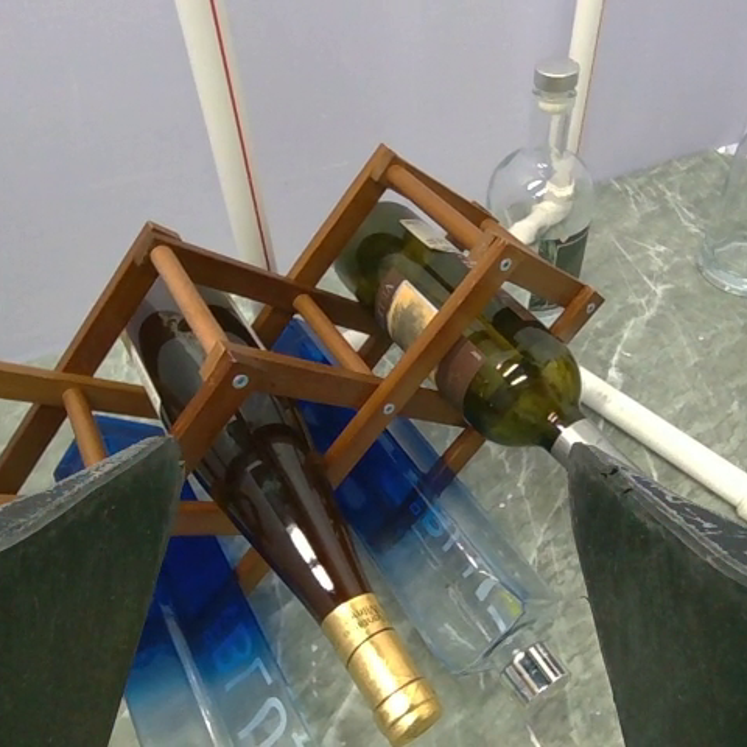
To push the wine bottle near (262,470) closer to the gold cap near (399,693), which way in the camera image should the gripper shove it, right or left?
right
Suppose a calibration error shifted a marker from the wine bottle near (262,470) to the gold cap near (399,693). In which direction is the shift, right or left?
right
